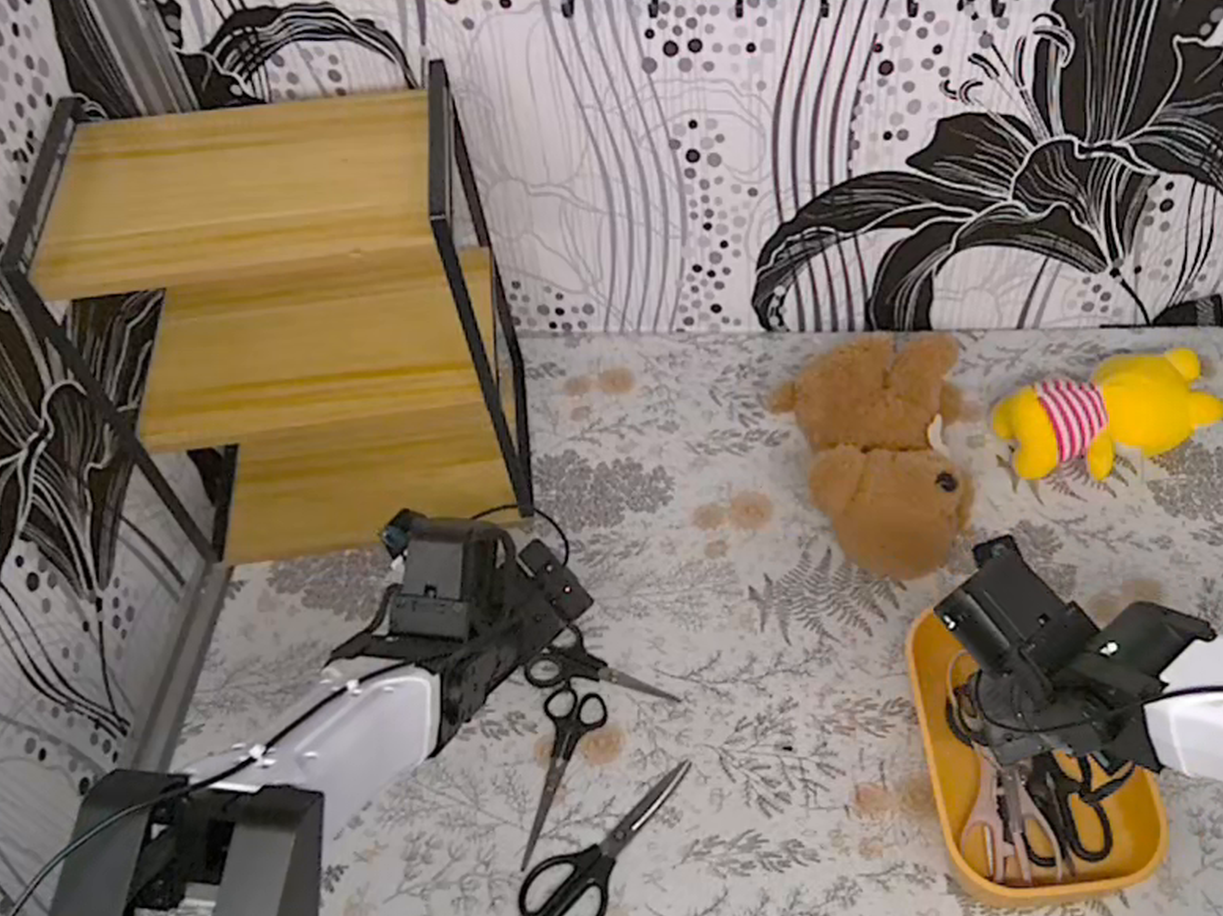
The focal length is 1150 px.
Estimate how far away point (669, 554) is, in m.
1.07
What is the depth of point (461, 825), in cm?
90.2
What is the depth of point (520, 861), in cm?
88.5
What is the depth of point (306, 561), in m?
1.06
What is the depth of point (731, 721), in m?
0.96
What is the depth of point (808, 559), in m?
1.06
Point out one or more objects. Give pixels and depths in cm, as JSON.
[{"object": "yellow plush toy", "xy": [1041, 427], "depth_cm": 107.3}, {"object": "wooden shelf black frame", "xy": [331, 365], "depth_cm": 98.8}]
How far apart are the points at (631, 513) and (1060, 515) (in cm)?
40.6
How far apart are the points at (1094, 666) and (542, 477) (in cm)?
64.3
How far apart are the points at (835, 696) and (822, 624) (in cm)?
7.1
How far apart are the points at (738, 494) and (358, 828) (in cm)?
44.0
